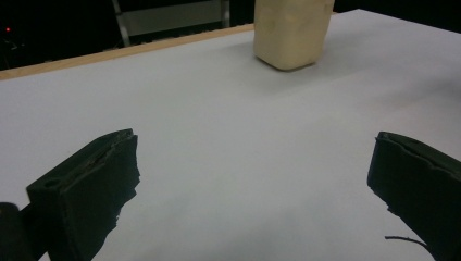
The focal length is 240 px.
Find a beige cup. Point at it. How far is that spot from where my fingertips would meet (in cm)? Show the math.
Where the fingertips would meet: pixel (250, 146), depth ~ 11.4 cm
Beige cup: pixel (294, 29), depth ~ 29.2 cm
Ahead = object depth - fingertip depth = 29.2 - 11.4 = 17.8 cm
Right of the fingertips ~ 6.9 cm
Down from the fingertips ~ -13.3 cm
Total distance = sqrt(ahead**2 + right**2 + down**2) = sqrt(17.8**2 + 6.9**2 + (-13.3)**2) = 23.3 cm
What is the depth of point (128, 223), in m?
0.162
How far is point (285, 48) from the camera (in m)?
0.310
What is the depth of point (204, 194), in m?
0.181
